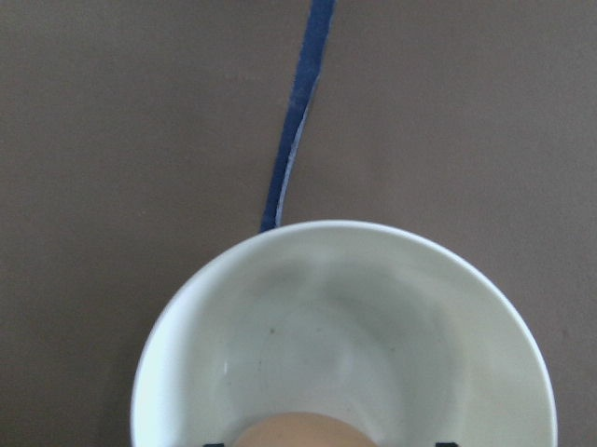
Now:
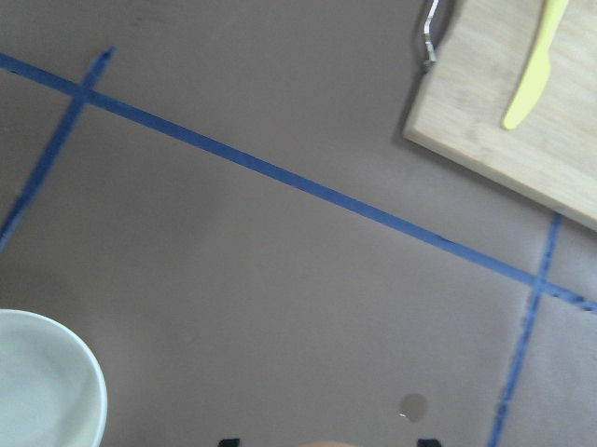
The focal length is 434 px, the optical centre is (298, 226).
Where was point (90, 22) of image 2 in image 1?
out of view
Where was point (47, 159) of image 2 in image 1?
[321, 28]
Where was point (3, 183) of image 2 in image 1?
[265, 79]
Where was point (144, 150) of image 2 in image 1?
out of view
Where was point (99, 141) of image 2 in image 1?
out of view
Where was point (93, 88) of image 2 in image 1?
out of view
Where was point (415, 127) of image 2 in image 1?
out of view
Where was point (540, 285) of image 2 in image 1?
out of view
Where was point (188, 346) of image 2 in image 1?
out of view
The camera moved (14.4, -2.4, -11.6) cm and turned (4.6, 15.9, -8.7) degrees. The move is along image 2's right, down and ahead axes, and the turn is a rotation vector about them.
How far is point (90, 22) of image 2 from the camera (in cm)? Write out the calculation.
Same point in image 1: out of view, so can't triangulate
Estimated depth ≈ 31.8 cm
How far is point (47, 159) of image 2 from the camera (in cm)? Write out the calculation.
Same point in image 1: (321, 28)
Lens distortion: small
Corrected for the turn = (321, 28) rotated by (-4.6, -15.9, 8.7) degrees = (228, 63)
Disparity in x = 228 - 47 = 181 px
Pixels from centre = 228 - 298 = -70 px
Depth = (focal length · move right - pixels from centre · move ahead) / disparity = (434 · 14.4 - (-70) · (-11.6)) / 181 = (6249.6 - 812) / 181 = 5437.6 / 181 = 30.0 cm
